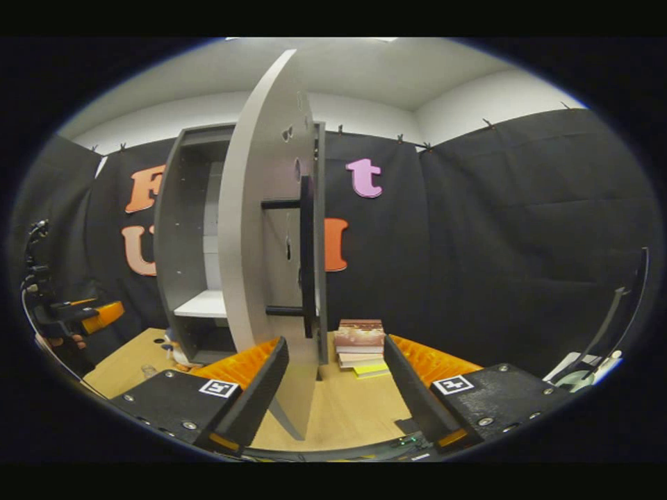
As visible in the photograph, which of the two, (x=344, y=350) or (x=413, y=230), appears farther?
(x=413, y=230)

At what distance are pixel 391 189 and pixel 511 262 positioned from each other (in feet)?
2.481

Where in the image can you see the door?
[253,263]

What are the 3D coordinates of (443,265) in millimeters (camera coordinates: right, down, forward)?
(636, 99, 1162)

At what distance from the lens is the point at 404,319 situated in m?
1.194

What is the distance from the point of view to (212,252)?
2.604 ft

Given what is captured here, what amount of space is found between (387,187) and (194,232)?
961mm

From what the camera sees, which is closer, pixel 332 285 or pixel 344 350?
pixel 344 350

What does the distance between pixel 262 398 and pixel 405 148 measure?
147.4 cm

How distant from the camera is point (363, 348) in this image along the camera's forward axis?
727mm

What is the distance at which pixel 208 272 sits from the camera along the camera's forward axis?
78.7 centimetres

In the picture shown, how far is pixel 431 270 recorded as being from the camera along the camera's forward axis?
4.138 ft

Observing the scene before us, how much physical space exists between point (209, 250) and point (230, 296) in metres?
0.809

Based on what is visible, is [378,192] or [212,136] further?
[378,192]

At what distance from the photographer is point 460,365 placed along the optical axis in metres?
0.076

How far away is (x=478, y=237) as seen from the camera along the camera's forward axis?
0.958 meters

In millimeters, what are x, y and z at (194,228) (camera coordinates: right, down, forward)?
(-491, -88, 667)

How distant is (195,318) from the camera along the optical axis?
0.631 m
